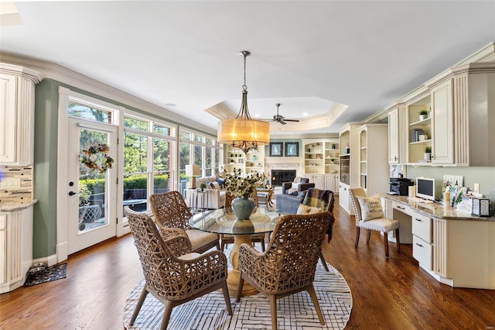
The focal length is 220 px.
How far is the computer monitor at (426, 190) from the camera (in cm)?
347.1
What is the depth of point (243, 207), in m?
2.572
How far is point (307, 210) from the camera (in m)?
2.617
